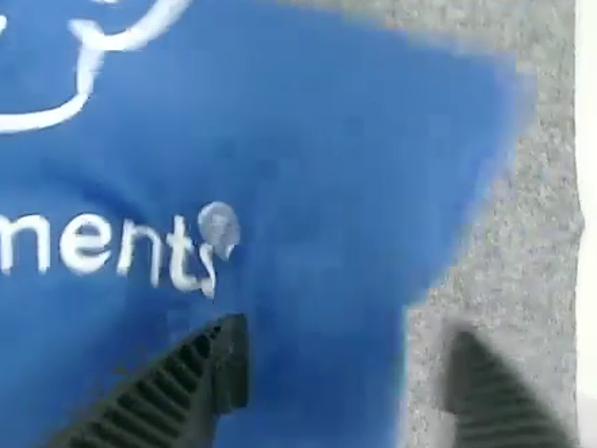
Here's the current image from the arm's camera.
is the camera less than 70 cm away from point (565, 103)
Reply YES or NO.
YES

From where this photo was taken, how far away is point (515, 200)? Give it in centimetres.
Roughly 34.2 cm.

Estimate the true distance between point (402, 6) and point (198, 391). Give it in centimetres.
~24.5 cm

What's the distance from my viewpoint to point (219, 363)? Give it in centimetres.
It's roughly 11.6 cm from the lens.

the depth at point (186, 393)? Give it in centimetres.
That's 10.5 cm.

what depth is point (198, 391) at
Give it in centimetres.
Point (198, 391) sits about 10.7 cm away.

